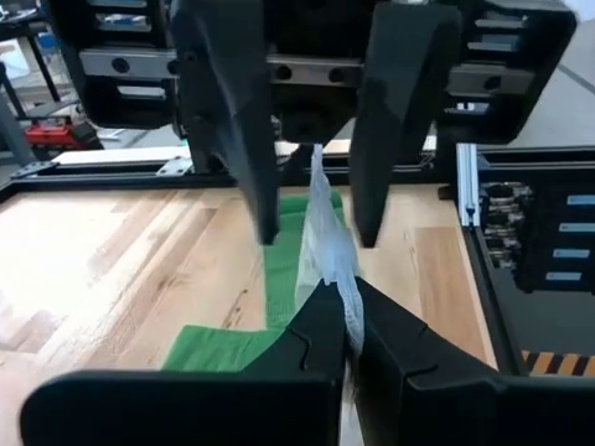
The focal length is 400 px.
In camera coordinates, the point at x=42, y=208 has a depth of 65.0 cm.
Seen from the camera, the point at x=154, y=91 lies at a depth of 16.5 cm.
The photo places the point at x=476, y=36 at a depth of 14.9 cm.
Out of the point at x=298, y=208 and the point at x=584, y=346, the one further from the camera is the point at x=584, y=346.
